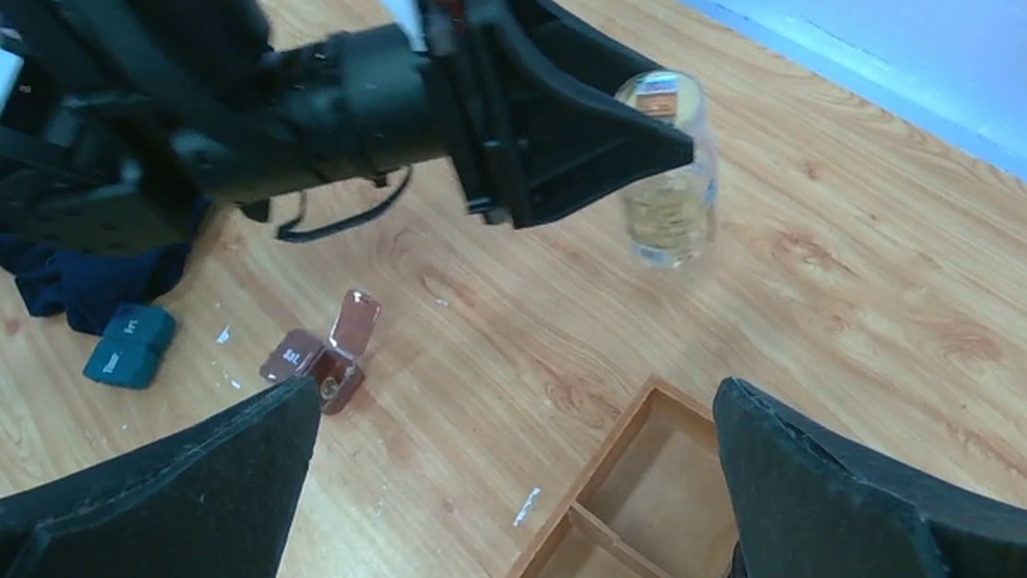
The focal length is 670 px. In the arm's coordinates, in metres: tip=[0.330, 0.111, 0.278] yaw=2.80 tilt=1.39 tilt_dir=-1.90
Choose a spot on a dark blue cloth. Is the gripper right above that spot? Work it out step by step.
Dark blue cloth: at (86, 287)
Where the gripper would land: (565, 575)
Error right in the picture ≈ -0.326 m
Error up in the picture ≈ 0.183 m
Picture right, in the arm's axes = (cos(yaw), sin(yaw)) = (cos(2.80), sin(2.80)) = (-0.942, 0.335)
Picture up, in the arm's axes = (-sin(yaw), cos(yaw)) = (-0.335, -0.942)
Move = error right · picture right + error up · picture up = -0.326 · (-0.942, 0.335) + 0.183 · (-0.335, -0.942) = (0.246, -0.282) m
Goal = tip + move = (0.330, 0.111) + (0.246, -0.282) = (0.576, -0.171) m
Distance to move = √(0.246² + (-0.282)²) = 0.374 m
Lined up (within 0.02 m)? 0.374 ≥ 0.02, so no
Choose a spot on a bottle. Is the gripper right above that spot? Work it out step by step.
Bottle: at (669, 204)
Where the gripper would land: (565, 575)
Error right in the picture ≈ 0.057 m
Error up in the picture ≈ 0.138 m
Picture right, in the arm's axes = (cos(yaw), sin(yaw)) = (cos(2.80), sin(2.80)) = (-0.942, 0.335)
Picture up, in the arm's axes = (-sin(yaw), cos(yaw)) = (-0.335, -0.942)
Move = error right · picture right + error up · picture up = 0.057 · (-0.942, 0.335) + 0.138 · (-0.335, -0.942) = (-0.100, -0.111) m
Goal = tip + move = (0.330, 0.111) + (-0.100, -0.111) = (0.230, 0.000) m
Distance to move = √((-0.100)² + (-0.111)²) = 0.149 m
Lined up (within 0.02 m)? 0.149 ≥ 0.02, so no
